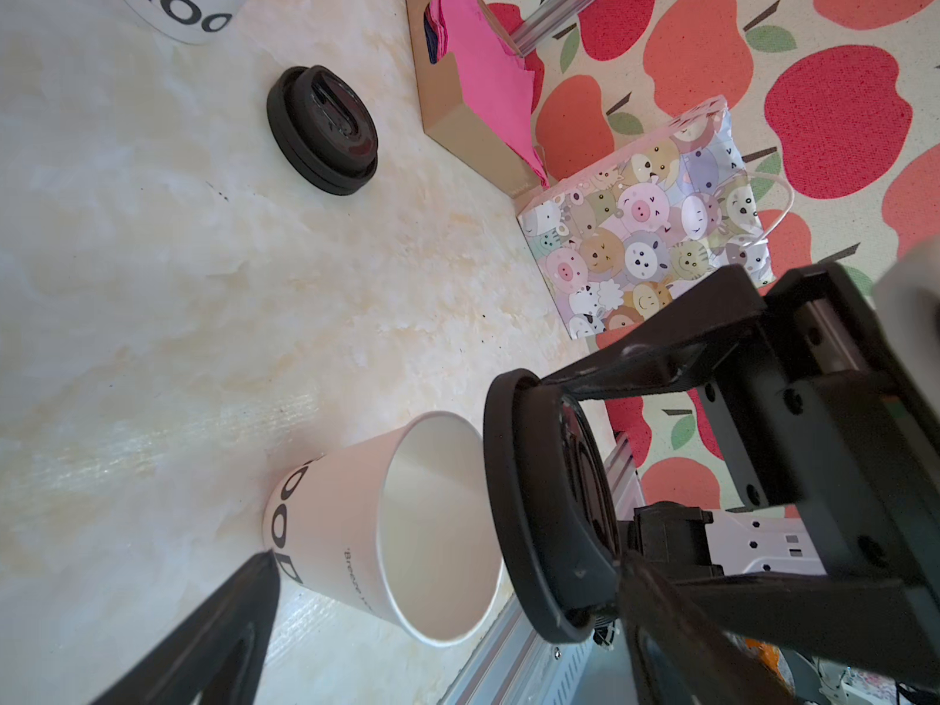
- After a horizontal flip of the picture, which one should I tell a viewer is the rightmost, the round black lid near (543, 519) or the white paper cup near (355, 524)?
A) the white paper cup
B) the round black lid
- A) the white paper cup
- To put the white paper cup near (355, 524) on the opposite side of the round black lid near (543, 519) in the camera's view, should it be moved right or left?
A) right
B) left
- A) right
